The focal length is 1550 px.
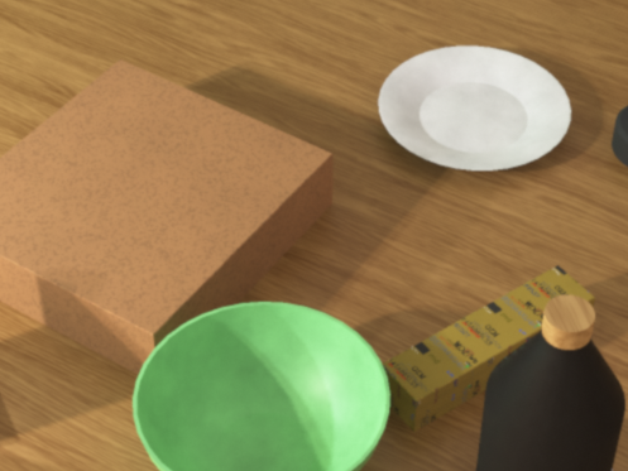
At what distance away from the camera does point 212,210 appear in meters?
1.331

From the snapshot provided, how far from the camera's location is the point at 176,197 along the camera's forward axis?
4.402 ft

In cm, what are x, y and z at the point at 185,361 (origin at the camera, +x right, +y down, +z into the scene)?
(-10.2, 10.0, 123.3)

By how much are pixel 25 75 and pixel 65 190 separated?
0.830 feet

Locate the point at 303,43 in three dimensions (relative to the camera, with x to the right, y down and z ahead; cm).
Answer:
(-1.0, -19.7, 159.6)

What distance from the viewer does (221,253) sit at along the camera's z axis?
1294 mm

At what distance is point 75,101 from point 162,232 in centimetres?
19.4

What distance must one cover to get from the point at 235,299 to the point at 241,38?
37.3 centimetres

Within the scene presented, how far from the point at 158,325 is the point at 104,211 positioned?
0.463ft

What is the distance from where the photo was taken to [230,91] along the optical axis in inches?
60.69

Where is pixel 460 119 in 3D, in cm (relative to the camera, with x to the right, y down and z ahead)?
(14.3, -11.3, 150.6)

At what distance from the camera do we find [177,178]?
135.9cm

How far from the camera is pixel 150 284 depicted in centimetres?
126.9

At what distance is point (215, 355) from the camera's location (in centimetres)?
124.8

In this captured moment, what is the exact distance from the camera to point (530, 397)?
3.059ft

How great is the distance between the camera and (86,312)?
1.269 m
